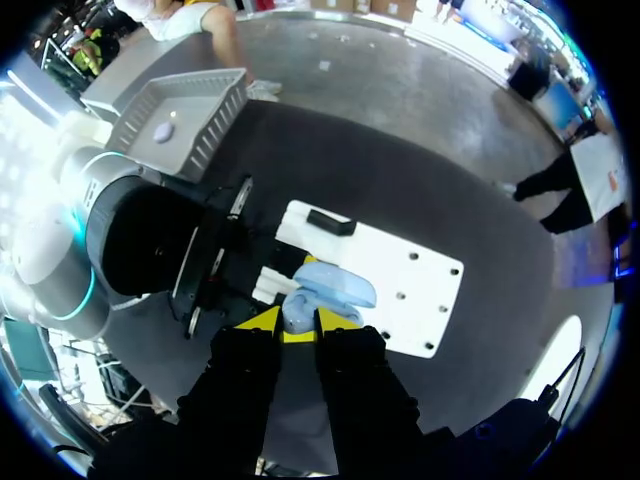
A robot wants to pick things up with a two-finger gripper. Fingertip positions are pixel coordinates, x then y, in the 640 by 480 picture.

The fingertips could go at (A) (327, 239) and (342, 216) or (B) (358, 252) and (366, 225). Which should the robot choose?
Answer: A

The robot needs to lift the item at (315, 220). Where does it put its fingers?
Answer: [[325, 240], [335, 213]]

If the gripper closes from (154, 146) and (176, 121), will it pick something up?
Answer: Yes

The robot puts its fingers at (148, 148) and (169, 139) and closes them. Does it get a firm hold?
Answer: No

